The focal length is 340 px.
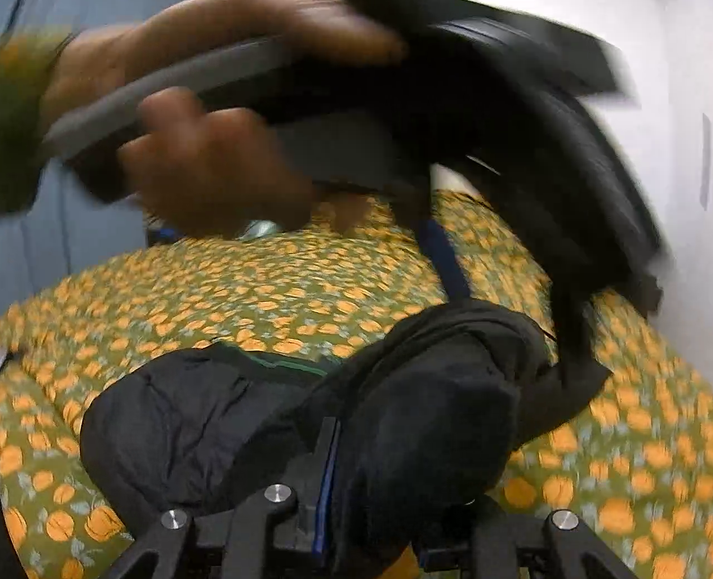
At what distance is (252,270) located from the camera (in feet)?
3.111

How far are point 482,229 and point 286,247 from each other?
0.740 meters

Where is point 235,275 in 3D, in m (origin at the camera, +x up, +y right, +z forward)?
(0.043, -0.326, 0.894)

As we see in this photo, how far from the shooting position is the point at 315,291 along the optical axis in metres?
0.787

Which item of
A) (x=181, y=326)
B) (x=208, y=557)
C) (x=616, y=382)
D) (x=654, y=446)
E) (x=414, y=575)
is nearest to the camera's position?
(x=208, y=557)

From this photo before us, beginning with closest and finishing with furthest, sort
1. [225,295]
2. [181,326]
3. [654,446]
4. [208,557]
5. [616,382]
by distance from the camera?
[208,557] → [654,446] → [616,382] → [181,326] → [225,295]

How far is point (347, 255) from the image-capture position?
1094 millimetres

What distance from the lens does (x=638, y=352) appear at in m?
0.502

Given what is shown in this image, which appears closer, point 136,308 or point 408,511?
point 408,511

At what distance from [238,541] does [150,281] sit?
3.207 ft

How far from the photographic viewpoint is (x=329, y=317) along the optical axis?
65.7cm

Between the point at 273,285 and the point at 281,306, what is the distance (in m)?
0.137

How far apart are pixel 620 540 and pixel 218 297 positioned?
0.828 m

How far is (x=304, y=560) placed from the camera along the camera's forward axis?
5.8 cm

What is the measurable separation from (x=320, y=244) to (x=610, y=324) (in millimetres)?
964

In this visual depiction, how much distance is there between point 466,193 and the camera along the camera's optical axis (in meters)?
1.506

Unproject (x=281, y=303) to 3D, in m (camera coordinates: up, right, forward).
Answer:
(-0.028, -0.159, 0.715)

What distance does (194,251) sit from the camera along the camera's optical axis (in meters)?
1.170

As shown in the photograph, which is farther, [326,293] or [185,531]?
[326,293]

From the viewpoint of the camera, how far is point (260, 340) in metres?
0.560

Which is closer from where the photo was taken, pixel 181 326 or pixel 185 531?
pixel 185 531

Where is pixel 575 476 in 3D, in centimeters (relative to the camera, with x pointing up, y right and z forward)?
(-19.6, 24.2, 28.1)

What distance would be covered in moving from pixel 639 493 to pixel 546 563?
0.360 metres
